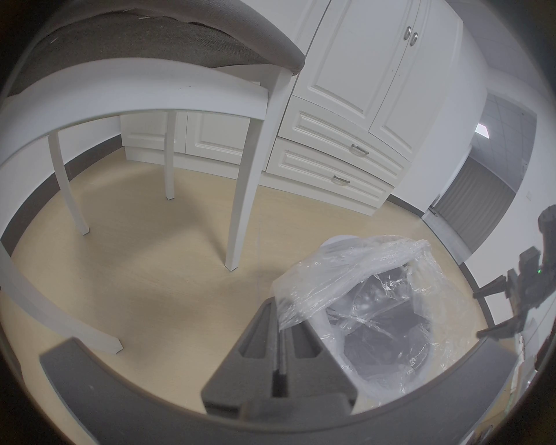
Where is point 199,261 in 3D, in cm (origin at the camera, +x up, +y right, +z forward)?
(-10.1, -20.8, 36.2)

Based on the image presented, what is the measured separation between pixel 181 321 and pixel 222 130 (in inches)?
26.77

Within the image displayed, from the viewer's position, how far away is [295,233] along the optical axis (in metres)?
0.57

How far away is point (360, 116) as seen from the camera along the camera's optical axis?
0.54 meters

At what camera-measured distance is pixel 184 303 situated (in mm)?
272

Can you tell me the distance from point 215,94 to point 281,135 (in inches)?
22.22

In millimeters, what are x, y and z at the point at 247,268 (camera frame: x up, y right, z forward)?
(-125, -83, 397)

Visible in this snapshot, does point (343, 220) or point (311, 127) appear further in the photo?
point (343, 220)

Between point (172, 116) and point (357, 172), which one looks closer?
point (172, 116)

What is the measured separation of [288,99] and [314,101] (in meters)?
0.10

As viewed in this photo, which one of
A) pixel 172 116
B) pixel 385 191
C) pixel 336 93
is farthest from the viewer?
pixel 385 191

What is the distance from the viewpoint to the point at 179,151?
23.29 inches

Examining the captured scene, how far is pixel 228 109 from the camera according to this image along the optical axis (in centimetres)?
11.8

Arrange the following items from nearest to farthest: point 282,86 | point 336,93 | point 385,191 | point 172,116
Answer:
point 282,86 < point 172,116 < point 336,93 < point 385,191

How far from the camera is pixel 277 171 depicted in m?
0.71

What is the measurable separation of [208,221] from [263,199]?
28.1cm

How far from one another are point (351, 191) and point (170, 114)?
35.14 inches

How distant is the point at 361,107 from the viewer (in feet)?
1.67

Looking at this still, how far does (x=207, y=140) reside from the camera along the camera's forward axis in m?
0.58

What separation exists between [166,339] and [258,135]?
394 mm

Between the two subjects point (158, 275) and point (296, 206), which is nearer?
point (158, 275)

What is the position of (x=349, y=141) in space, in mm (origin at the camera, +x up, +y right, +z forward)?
(379, 335, 609)

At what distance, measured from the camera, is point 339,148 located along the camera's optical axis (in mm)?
632
